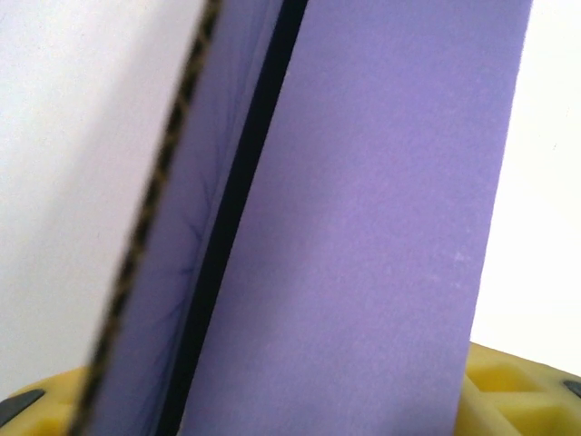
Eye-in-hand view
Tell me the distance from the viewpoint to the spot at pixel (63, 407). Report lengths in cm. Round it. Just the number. 6
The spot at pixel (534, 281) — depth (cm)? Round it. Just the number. 16
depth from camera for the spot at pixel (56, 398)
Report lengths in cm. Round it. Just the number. 6
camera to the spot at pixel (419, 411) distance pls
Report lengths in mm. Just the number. 59
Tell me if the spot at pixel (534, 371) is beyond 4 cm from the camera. Yes.
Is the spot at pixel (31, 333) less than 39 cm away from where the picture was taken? Yes.
